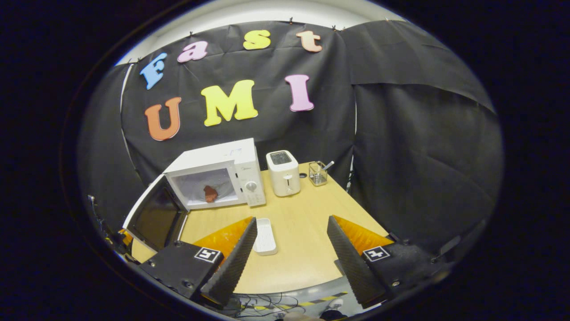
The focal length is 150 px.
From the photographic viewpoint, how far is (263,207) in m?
0.576

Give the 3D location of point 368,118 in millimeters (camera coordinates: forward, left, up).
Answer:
(823, -567, 361)

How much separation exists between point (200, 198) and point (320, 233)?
552 mm

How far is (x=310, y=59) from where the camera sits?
734 mm

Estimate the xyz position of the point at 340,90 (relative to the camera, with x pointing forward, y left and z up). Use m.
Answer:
(0.851, -0.397, 0.616)

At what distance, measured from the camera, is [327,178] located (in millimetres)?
754

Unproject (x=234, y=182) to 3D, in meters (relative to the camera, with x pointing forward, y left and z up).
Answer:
(0.515, 0.200, -0.079)

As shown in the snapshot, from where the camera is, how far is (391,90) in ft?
1.769

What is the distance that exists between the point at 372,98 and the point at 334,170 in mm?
709

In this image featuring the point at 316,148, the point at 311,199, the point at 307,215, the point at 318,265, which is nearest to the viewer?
the point at 318,265

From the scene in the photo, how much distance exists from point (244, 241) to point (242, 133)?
2.788ft

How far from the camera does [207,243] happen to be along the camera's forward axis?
0.257ft

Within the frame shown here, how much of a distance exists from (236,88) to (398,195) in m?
1.311

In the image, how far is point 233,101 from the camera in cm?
76.6

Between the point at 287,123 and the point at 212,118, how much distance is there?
49.0 centimetres

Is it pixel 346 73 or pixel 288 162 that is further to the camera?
pixel 346 73

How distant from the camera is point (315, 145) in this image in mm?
997

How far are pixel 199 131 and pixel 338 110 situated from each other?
972 mm

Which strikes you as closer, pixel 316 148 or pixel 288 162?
pixel 288 162

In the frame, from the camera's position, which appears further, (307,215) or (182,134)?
(182,134)

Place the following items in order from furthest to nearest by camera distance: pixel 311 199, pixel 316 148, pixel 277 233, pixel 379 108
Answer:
pixel 316 148
pixel 379 108
pixel 311 199
pixel 277 233

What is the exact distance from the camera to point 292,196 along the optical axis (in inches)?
24.99

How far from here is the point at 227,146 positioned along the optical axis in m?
0.639
